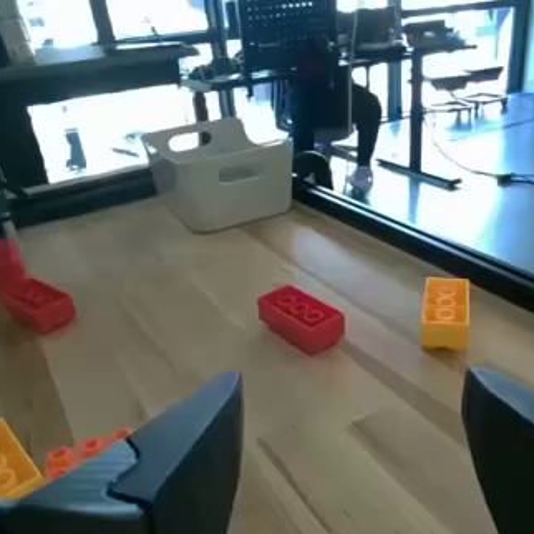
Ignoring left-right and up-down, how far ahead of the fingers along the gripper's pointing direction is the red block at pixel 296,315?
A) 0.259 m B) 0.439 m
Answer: A
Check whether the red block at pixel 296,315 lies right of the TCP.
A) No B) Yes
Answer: A
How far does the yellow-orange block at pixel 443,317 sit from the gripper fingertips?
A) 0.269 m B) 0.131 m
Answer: A
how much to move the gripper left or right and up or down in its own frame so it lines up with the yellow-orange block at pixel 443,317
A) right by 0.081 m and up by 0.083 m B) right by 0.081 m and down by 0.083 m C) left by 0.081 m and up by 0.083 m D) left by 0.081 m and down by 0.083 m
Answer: B
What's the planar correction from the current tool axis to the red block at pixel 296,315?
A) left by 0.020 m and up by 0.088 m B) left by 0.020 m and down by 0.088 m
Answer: B
